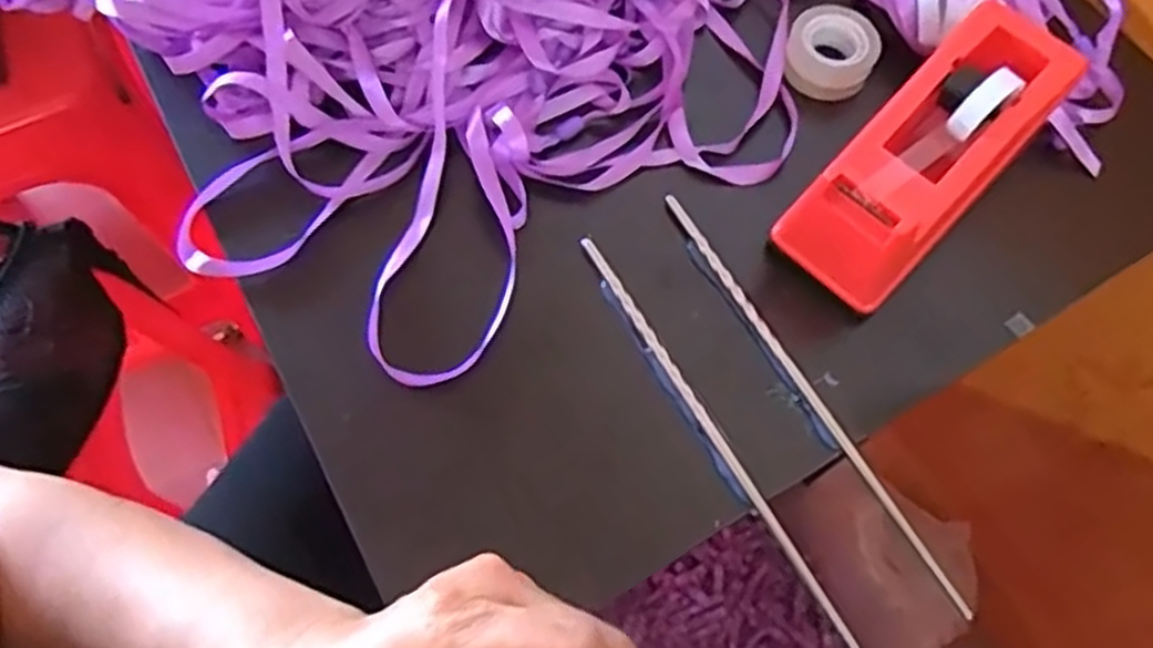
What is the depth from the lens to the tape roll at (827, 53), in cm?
46.8
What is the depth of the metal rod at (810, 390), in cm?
38.9
